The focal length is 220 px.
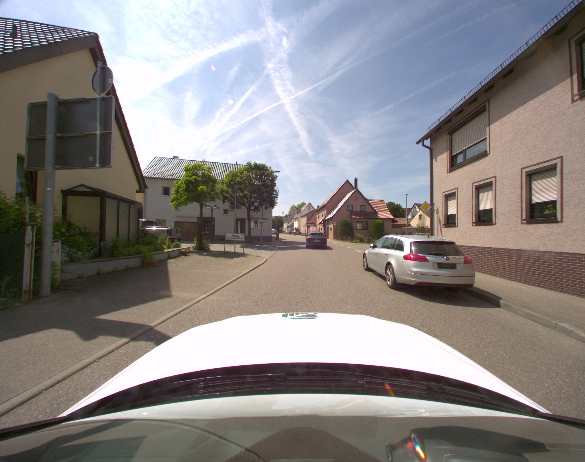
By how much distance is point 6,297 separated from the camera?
396 centimetres

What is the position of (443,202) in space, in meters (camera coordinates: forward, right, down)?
(9.89, 6.64, -1.24)

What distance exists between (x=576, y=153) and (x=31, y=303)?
1198cm

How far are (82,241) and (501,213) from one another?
1267 cm

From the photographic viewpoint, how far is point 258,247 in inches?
769

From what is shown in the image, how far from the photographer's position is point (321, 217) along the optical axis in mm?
44781

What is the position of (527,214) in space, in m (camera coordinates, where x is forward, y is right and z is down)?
(6.19, 6.52, -0.44)

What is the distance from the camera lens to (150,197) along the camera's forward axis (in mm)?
22646

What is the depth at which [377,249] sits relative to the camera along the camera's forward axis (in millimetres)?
7430

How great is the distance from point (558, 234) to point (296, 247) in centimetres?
1597

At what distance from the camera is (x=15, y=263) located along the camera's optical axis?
4.39 m

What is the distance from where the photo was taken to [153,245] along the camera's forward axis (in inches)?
396

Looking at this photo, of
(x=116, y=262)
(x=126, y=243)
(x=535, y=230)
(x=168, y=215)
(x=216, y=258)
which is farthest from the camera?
(x=168, y=215)

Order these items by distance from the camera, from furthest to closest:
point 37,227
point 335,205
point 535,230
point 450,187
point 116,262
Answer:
point 335,205 > point 450,187 > point 116,262 > point 535,230 > point 37,227

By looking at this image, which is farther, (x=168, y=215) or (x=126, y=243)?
(x=168, y=215)

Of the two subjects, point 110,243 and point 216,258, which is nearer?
point 110,243

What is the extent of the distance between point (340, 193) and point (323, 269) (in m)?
32.9

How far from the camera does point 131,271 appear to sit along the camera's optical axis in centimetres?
720

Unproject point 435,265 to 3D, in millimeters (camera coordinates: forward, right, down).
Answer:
(5036, 3184, 820)

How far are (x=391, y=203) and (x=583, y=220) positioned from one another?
4642cm

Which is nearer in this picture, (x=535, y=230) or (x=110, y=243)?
(x=535, y=230)

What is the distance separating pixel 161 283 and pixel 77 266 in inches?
92.2

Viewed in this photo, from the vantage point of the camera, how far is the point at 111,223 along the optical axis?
775 cm
